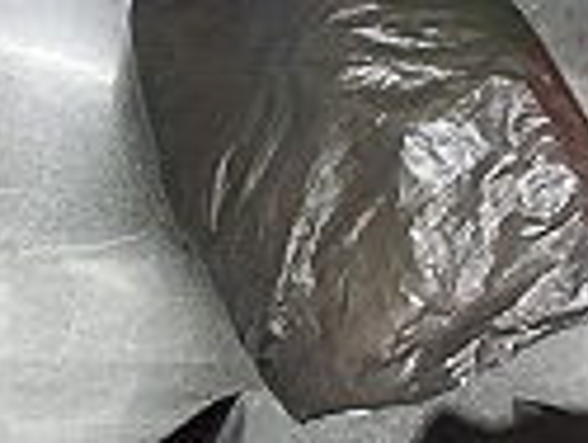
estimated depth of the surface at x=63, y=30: 31.2 centimetres
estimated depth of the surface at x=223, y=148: 20.6 centimetres
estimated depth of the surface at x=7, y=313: 30.3 centimetres
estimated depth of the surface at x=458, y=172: 18.3 centimetres
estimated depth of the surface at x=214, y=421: 11.0 centimetres
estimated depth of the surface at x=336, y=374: 19.4 centimetres
